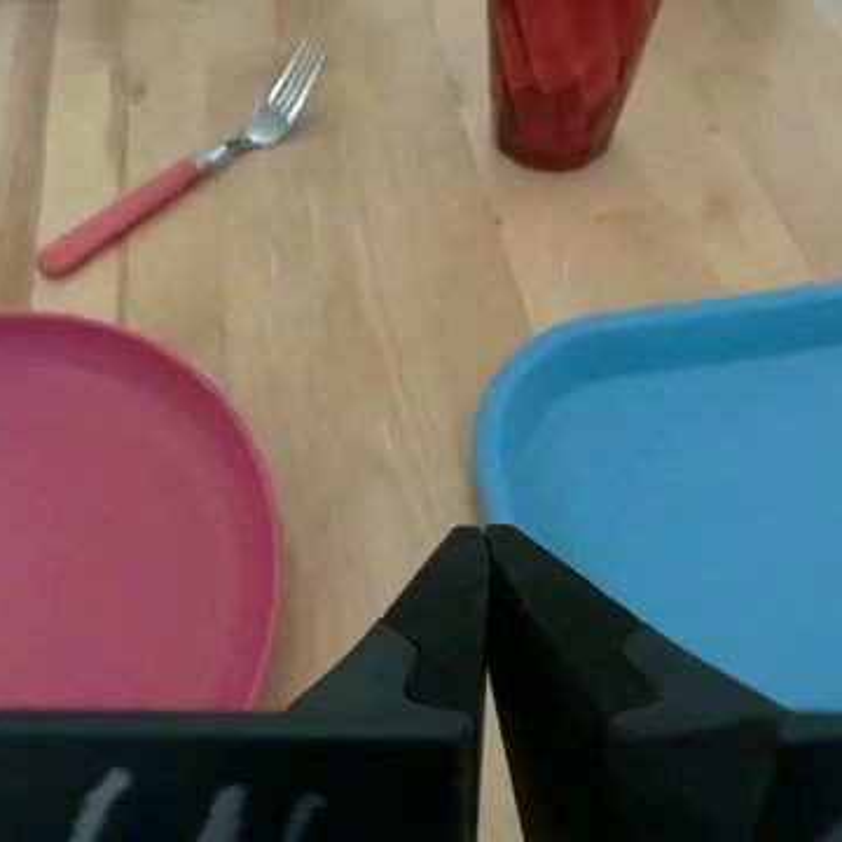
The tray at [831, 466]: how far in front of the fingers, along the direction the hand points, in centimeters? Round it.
18 cm.
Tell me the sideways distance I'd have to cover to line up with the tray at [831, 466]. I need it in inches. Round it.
Right 6 in.
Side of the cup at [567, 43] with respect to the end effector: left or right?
Right.
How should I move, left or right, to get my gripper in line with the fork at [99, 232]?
Left.
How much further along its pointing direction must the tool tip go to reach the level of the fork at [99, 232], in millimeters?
288 mm.
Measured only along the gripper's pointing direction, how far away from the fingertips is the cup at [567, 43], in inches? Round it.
11 in.
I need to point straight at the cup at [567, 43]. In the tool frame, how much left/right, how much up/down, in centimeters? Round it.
Right 6 cm; up 10 cm.
